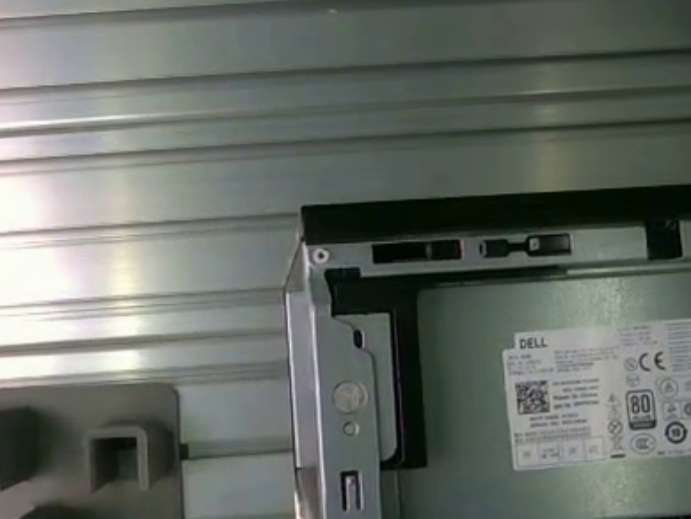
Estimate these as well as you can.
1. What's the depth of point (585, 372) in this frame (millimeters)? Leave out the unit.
225
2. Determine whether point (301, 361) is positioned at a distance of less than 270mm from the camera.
nope
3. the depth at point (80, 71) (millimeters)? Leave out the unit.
381
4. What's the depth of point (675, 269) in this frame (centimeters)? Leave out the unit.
23.1
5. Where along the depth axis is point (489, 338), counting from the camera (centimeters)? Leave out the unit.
22.2
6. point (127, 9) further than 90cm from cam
nope
